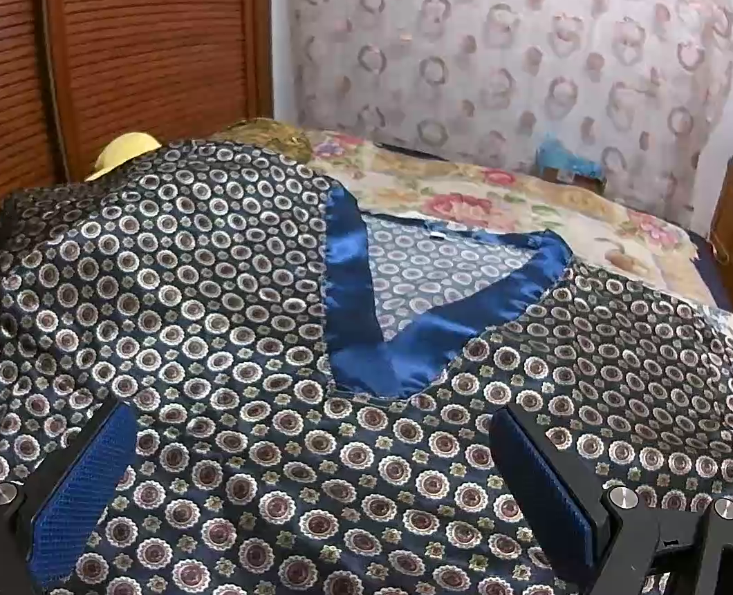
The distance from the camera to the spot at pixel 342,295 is 30.2 cm.
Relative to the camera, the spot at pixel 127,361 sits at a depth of 23.0 cm.
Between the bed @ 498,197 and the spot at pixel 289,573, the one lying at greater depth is the bed @ 498,197.
